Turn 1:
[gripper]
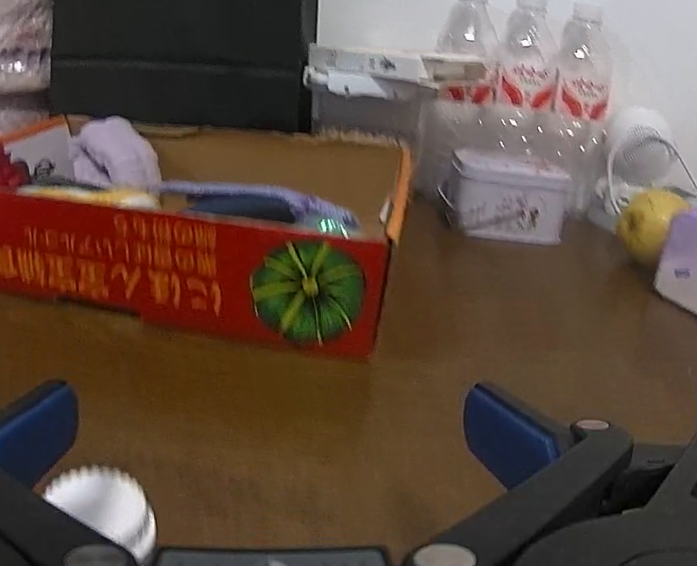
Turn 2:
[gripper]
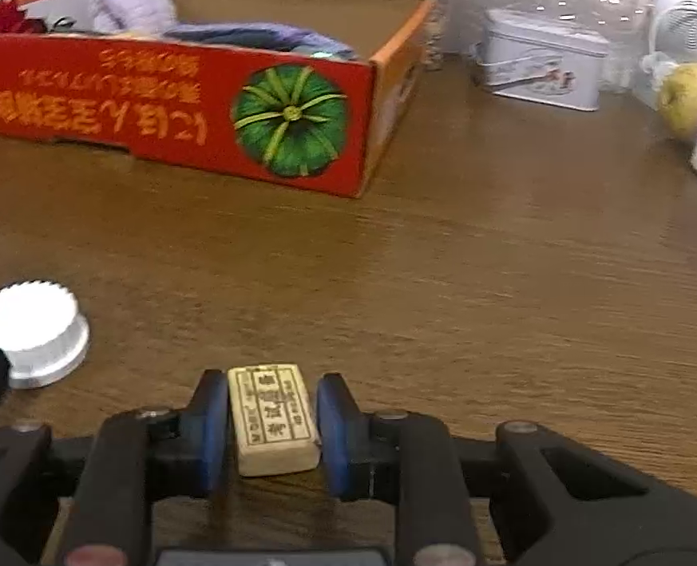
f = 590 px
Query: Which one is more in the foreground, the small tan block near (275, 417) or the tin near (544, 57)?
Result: the small tan block
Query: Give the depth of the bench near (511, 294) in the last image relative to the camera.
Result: ~0.240m
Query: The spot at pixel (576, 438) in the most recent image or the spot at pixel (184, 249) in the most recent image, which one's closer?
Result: the spot at pixel (576, 438) in the most recent image
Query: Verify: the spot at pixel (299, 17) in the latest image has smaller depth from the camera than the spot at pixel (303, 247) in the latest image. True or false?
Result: false
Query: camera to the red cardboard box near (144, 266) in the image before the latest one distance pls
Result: ~0.304m
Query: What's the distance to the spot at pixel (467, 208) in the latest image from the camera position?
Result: ~0.297m
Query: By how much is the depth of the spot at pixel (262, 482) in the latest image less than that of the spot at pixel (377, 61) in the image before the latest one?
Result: 0.317m
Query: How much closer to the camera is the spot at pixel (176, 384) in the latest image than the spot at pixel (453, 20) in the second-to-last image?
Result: 0.372m
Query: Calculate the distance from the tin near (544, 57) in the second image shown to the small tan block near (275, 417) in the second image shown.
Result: ~0.404m
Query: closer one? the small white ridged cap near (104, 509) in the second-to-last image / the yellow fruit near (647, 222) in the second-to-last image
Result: the small white ridged cap
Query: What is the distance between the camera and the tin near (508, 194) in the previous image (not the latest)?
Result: ~0.496m
